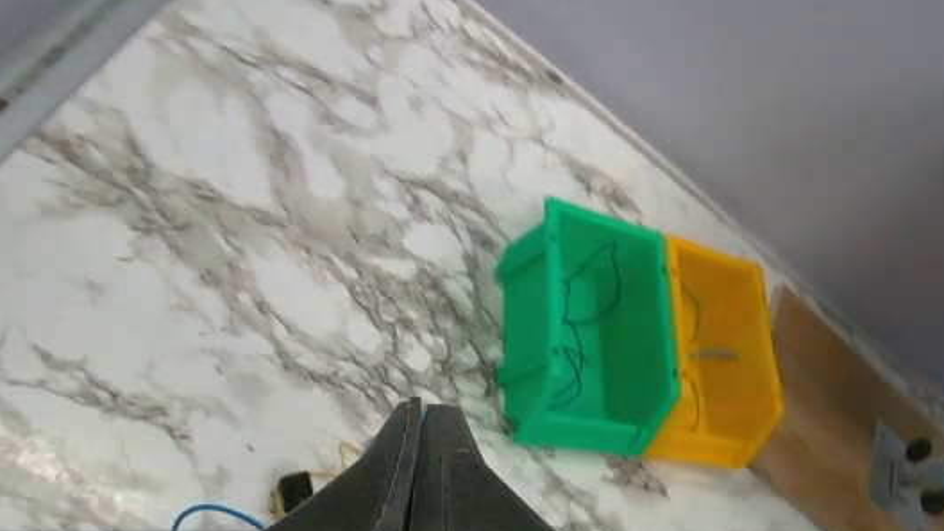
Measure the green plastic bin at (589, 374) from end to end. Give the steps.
Actual size ≈ 18.4 cm
Opposite edges: (586, 209), (590, 448)
Size in pixels = √((590 − 586)² + (448 − 209)²) = 239 px
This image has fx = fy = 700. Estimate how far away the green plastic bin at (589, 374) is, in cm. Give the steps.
Depth = focal length × actual size ÷ size in pixels = 700 × 18.4 ÷ 239 = 53.9 cm
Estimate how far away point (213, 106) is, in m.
0.505
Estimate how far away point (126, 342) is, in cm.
42.8
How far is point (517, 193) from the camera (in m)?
0.625
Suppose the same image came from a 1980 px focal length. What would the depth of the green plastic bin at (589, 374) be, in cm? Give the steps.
Depth = focal length × actual size ÷ size in pixels = 1980 × 18.4 ÷ 239 = 152.4 cm
